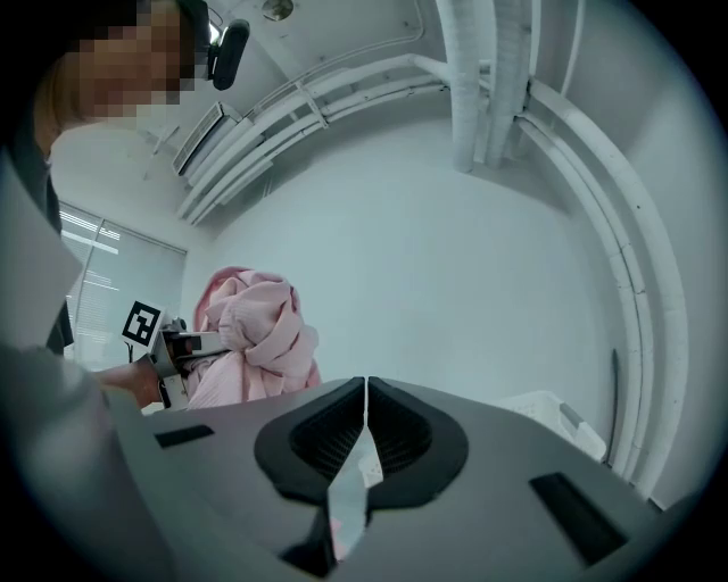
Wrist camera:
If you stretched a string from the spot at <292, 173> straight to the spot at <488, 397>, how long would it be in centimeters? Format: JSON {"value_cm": 214.0}
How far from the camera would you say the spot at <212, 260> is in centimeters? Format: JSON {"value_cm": 162.7}
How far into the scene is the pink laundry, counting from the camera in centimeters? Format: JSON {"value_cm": 18.8}
